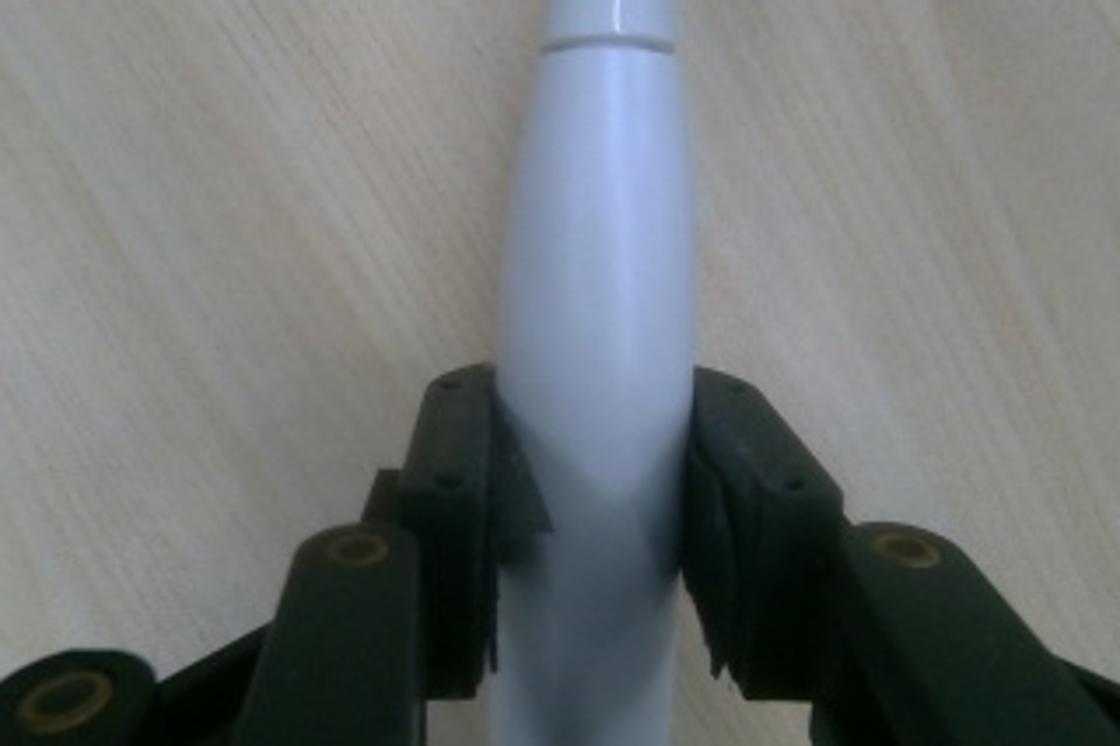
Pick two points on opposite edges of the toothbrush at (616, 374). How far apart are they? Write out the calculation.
Real span ~ 2.2 cm
Edges: (498, 373), (690, 376)
Span in pixels = sqrt((690 - 498)**2 + (376 - 373)**2) = 192 px
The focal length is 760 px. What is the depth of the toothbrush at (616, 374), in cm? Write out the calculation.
Distance = focal length * real span / span in pixels = 760 * 2.2 / 192 = 8.7 cm
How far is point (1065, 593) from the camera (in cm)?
13.7
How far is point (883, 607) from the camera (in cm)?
6.1
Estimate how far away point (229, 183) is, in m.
0.124
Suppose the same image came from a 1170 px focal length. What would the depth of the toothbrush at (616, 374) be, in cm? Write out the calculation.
Distance = focal length * real span / span in pixels = 1170 * 2.2 / 192 = 13.4 cm
